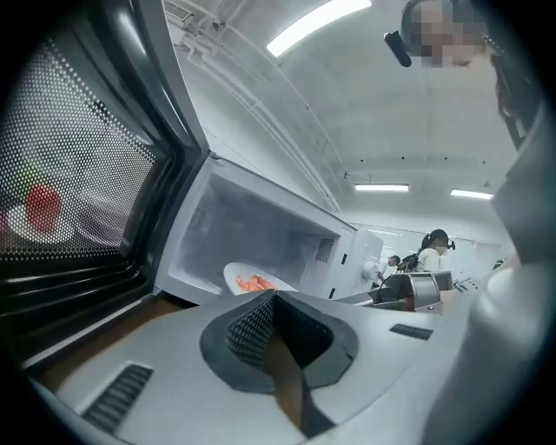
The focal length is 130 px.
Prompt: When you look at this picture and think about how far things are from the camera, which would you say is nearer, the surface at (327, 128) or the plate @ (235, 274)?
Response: Going with the plate @ (235, 274).

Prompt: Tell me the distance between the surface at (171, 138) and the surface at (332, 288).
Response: Somewhere around 34.9 centimetres.

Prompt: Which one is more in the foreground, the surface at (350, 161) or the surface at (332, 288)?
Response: It looks like the surface at (332, 288) is nearer.

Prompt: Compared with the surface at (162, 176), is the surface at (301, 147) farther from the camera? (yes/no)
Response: yes

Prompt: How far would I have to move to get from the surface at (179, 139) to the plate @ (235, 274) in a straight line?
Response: Looks like 18.9 centimetres.

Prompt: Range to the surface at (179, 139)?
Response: It's 10.5 centimetres away.

